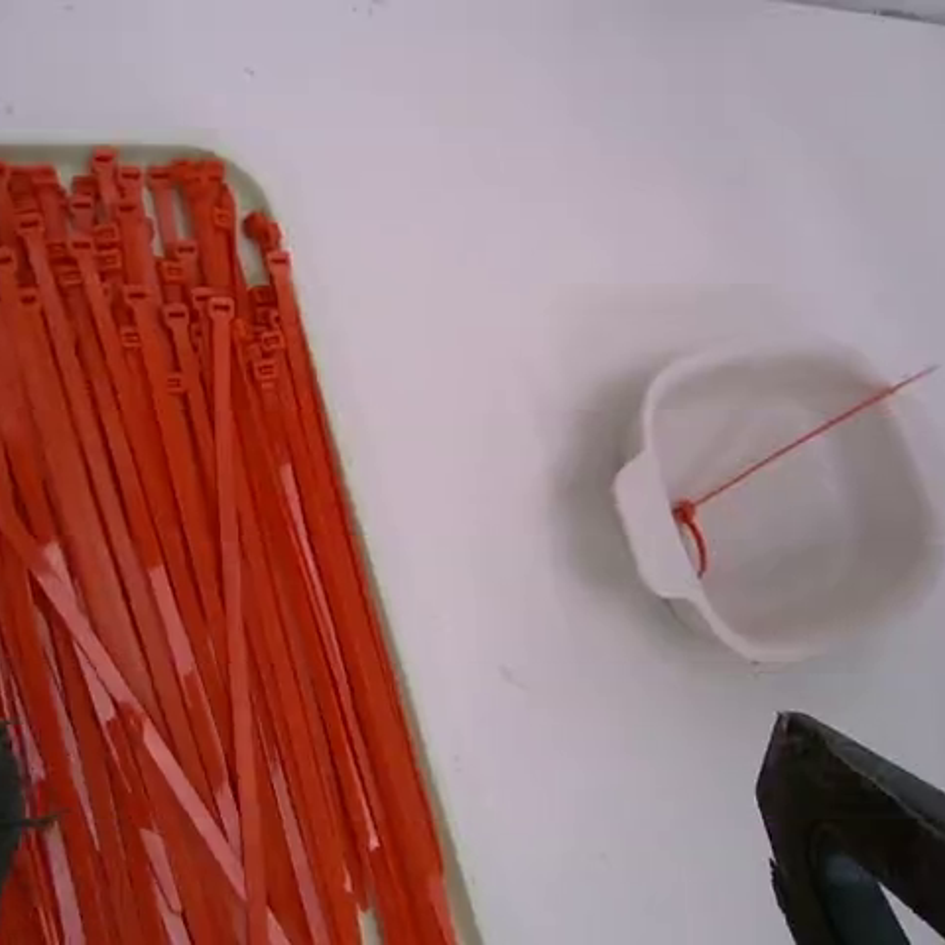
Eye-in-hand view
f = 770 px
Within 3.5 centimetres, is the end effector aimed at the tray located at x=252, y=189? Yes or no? no
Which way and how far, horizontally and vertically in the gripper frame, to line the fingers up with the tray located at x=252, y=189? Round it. You'd move 6 centimetres left and 4 centimetres up.
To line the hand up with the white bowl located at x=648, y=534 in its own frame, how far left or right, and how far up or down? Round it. It's 11 centimetres right and 9 centimetres down.
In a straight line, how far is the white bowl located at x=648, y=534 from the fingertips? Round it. The white bowl located at x=648, y=534 is 24 centimetres away.
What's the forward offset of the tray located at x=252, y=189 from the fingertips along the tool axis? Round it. Around 27 centimetres to go.
